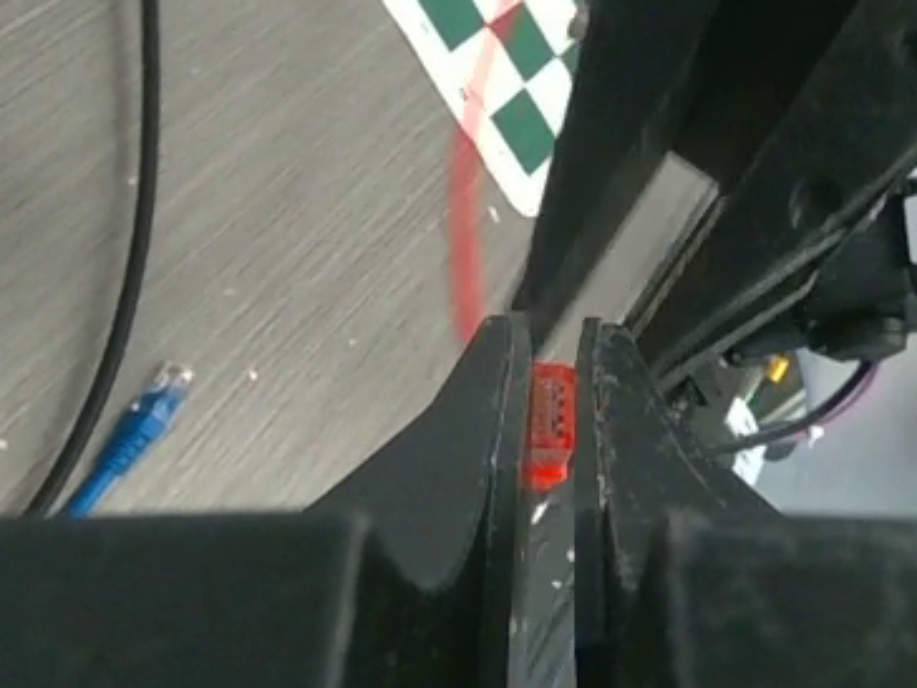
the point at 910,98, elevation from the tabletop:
31.0 centimeters
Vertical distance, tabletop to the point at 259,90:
0.0 centimeters
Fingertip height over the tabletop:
27.2 centimeters
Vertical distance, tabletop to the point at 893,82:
30.9 centimeters
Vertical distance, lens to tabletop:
37.6 centimeters
